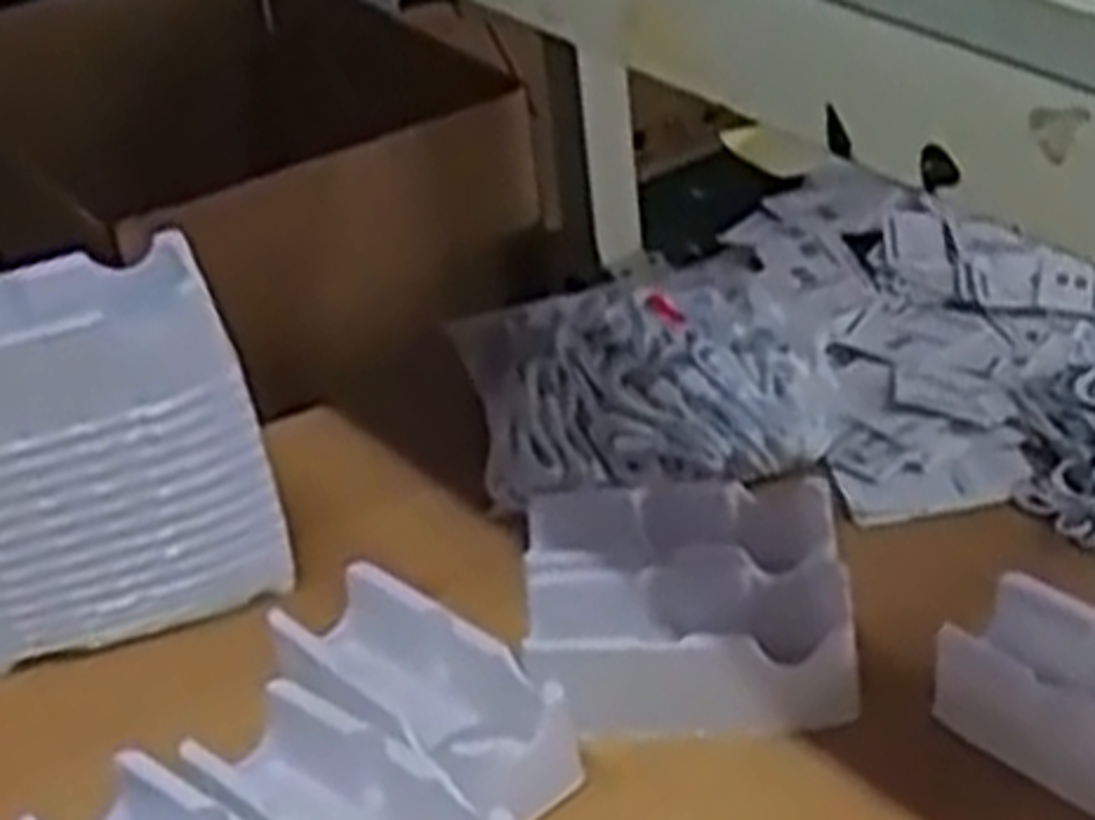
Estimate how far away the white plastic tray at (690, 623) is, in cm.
96.9
